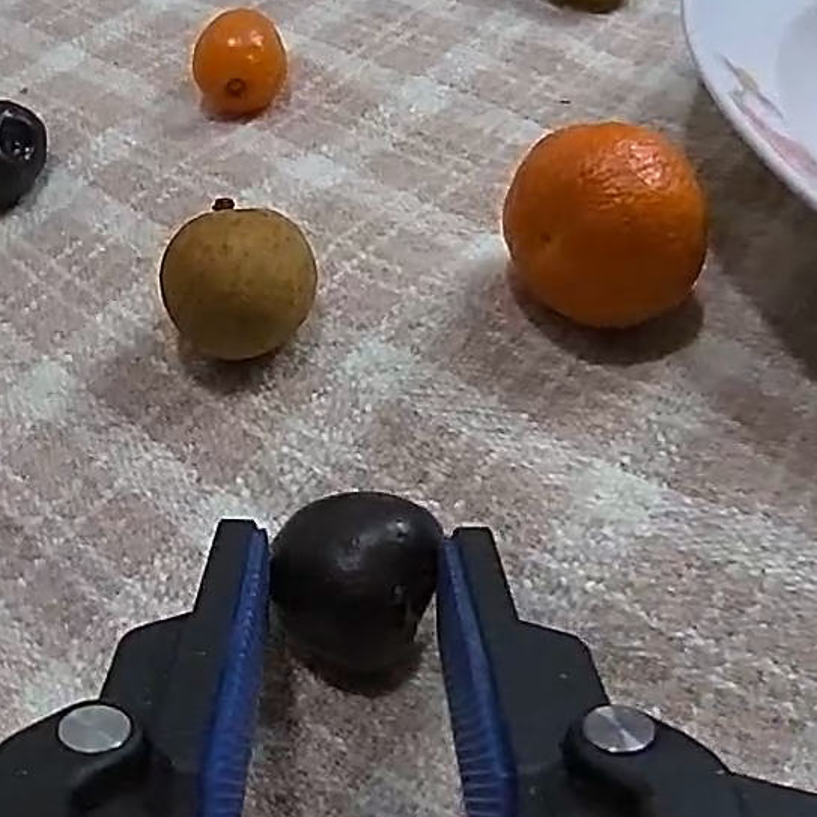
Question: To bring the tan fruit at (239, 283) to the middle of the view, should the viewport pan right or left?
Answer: Left.

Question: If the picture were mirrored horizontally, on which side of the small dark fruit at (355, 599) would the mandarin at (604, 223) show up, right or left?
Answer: Left.

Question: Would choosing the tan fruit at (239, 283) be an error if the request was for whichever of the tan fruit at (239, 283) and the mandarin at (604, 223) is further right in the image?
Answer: Yes.

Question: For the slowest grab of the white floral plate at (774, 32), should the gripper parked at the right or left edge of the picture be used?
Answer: Left.

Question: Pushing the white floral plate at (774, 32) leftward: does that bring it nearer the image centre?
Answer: Yes.

